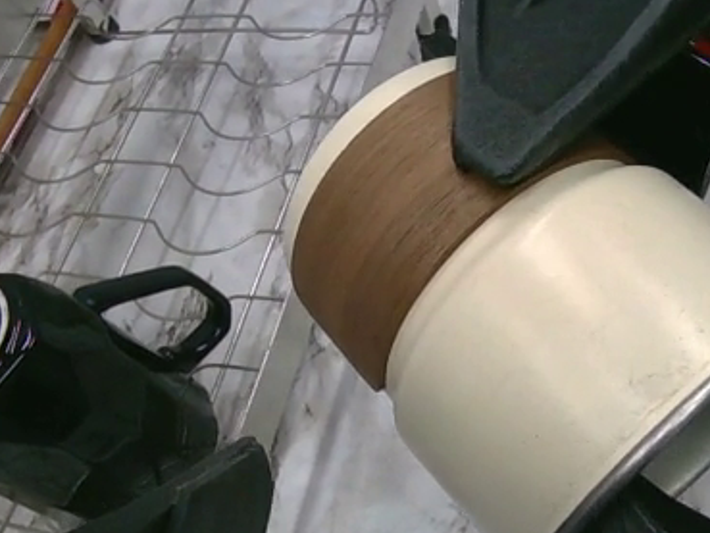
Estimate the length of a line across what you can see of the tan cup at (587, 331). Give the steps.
Physical span ≈ 9.6 cm
Edge pixels: (384, 85), (701, 469)
Span in pixels = sqrt((701 - 384)^2 + (469 - 85)^2) = 498 px
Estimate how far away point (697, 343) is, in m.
0.106
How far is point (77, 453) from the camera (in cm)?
27.6
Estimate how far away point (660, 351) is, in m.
0.107
